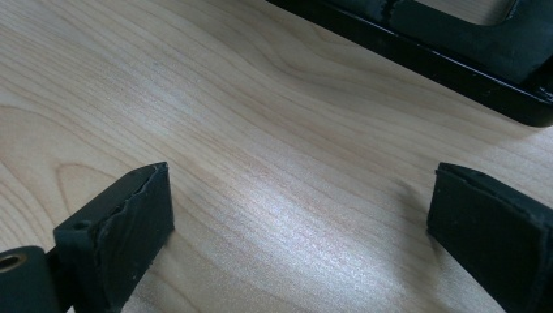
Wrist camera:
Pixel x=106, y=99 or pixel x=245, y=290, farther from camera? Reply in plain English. As for pixel x=106, y=99 and pixel x=245, y=290, the farther away is pixel x=106, y=99.
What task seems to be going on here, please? No clear task; the gripper is open and empty.
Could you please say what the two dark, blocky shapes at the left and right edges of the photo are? They look like the two fingers of the gripper.
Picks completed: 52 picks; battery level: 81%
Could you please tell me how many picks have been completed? 52 picks have been completed.
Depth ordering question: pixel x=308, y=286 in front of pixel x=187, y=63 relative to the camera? yes
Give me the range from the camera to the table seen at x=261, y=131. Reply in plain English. The estimated depth of the table seen at x=261, y=131 from the camera is 11.8 cm.
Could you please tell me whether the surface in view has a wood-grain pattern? Yes, it does.
